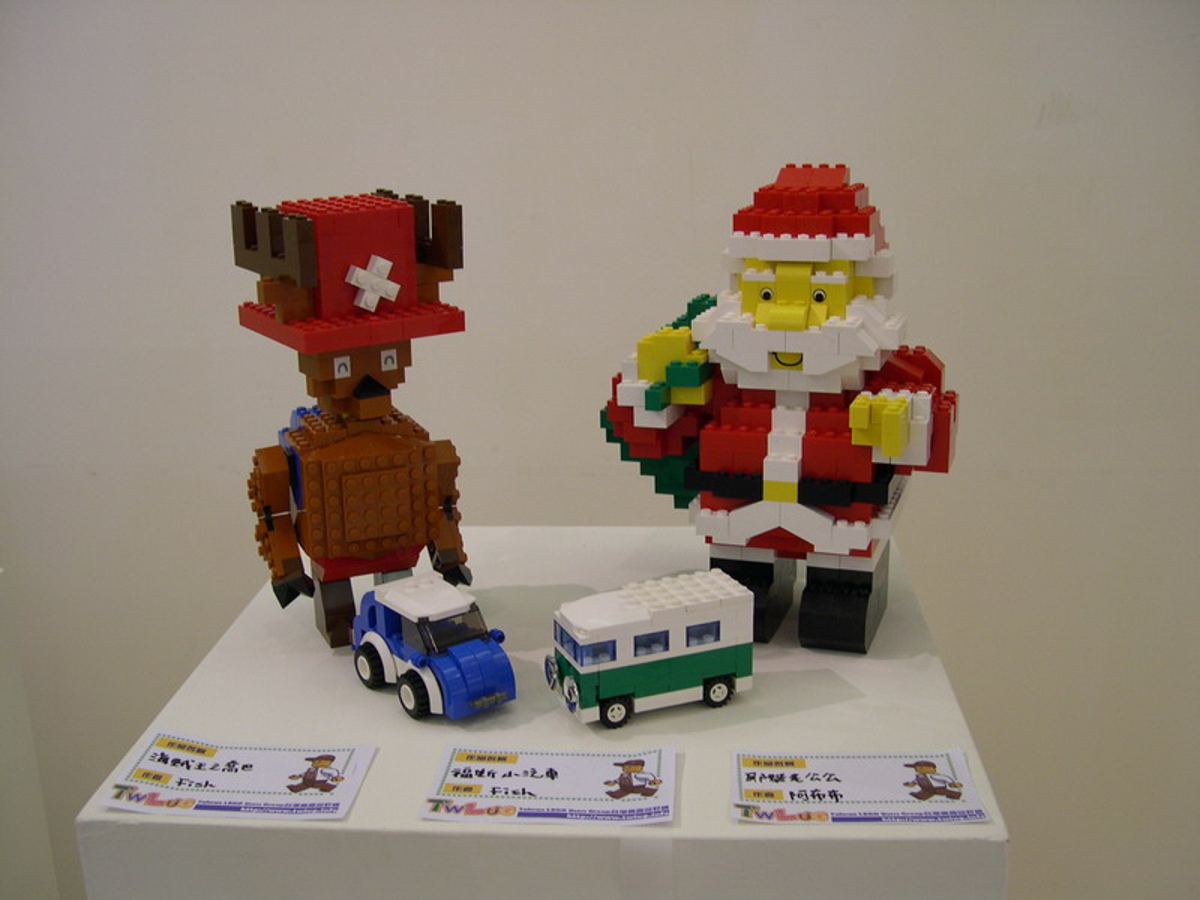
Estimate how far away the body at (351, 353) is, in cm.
64.3
